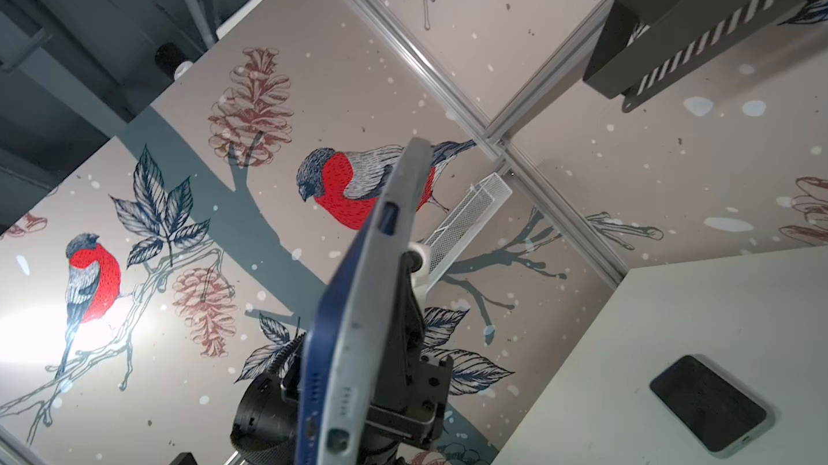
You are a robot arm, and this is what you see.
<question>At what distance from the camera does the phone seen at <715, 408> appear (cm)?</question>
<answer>~47cm</answer>
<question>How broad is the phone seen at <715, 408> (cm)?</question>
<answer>~7cm</answer>
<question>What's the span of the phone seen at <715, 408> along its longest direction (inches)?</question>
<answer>~5in</answer>
